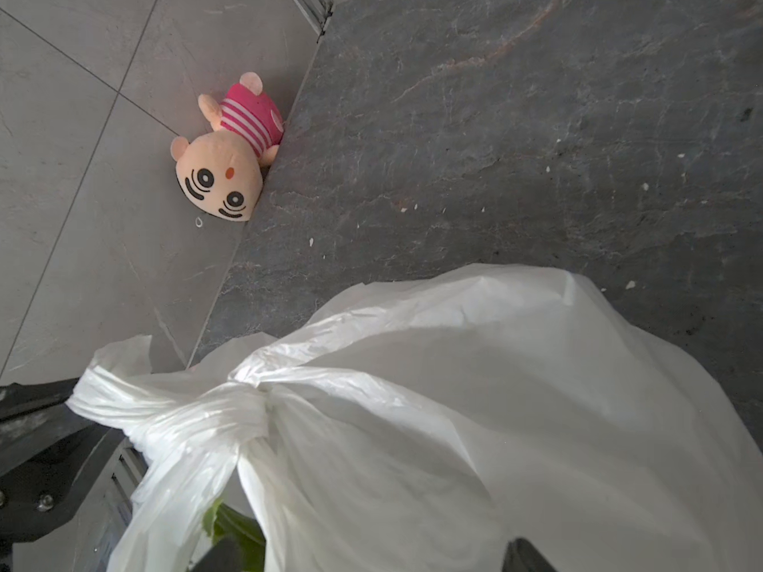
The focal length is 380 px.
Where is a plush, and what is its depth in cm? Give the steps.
Pixel: (220, 164)
Opposite edges: (200, 208), (254, 73)
Apparent size = sqrt((254 - 200)^2 + (208 - 73)^2) = 145 px
Physical size: about 18.9 cm
Depth = focal length * physical size / apparent size = 380 * 18.9 / 145 = 49.5 cm
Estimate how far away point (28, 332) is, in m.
0.480
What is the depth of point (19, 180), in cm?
43.4
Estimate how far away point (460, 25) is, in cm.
40.6
